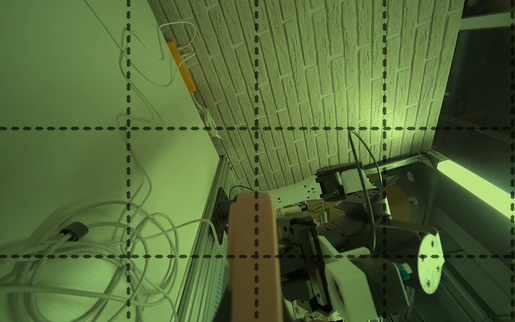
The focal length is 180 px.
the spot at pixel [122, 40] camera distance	36 cm
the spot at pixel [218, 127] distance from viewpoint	73 cm
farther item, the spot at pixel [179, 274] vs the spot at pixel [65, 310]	The spot at pixel [179, 274]
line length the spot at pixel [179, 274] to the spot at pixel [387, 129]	88 cm
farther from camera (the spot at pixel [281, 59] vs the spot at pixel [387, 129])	The spot at pixel [387, 129]
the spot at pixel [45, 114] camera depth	21 cm
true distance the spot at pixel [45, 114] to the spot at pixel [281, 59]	61 cm
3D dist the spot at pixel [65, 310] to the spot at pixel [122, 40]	42 cm
